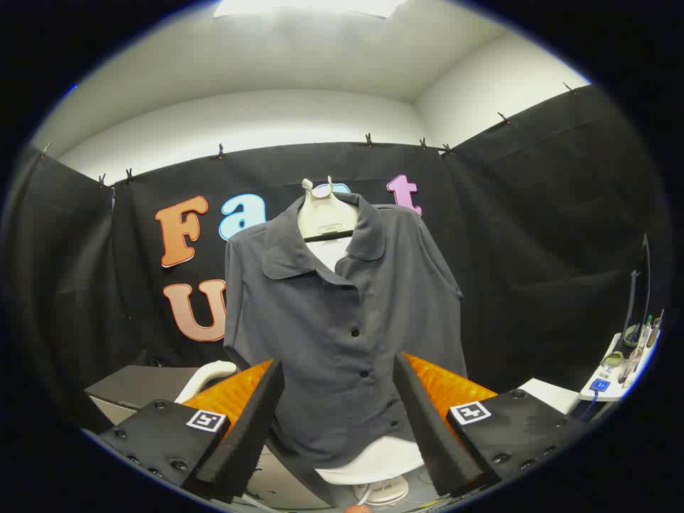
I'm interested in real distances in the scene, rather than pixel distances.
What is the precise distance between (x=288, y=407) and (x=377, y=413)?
0.558 feet

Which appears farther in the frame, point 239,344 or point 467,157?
point 467,157

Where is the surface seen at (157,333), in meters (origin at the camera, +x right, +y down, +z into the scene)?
(-0.926, 0.443, 0.797)

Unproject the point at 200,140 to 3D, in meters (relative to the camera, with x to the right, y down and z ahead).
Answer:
(-0.926, -0.892, 1.101)

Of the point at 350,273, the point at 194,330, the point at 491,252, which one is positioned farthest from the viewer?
the point at 491,252

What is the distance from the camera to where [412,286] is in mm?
411

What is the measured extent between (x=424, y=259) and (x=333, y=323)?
0.22 metres

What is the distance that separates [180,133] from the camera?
3.462 feet

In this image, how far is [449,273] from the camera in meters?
0.40

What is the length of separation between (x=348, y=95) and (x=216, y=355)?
237.2 cm

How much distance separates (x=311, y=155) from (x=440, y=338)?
1.16 metres

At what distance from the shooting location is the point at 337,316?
1.243ft

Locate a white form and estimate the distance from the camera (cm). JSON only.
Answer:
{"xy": [324, 214], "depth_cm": 44.2}

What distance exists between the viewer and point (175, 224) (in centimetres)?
88.3

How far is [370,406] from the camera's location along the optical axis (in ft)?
1.12

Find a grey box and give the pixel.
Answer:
[141,388]

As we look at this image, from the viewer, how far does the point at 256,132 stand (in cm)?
123.2

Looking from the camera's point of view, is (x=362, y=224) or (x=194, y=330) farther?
(x=194, y=330)

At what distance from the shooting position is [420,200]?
1273 millimetres
